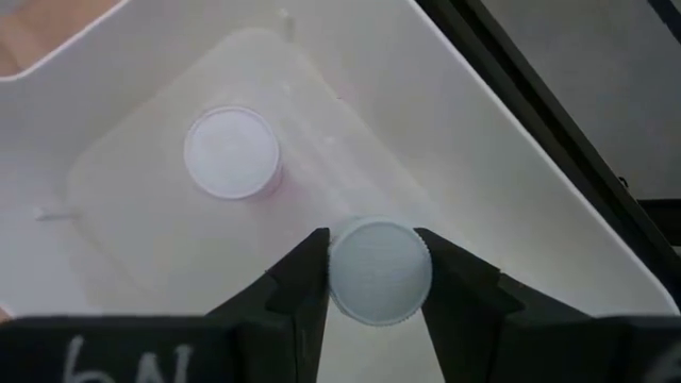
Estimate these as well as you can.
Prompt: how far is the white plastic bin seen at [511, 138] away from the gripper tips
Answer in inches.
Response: Around 2.0 inches

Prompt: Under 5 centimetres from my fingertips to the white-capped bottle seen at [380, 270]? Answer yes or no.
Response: Yes

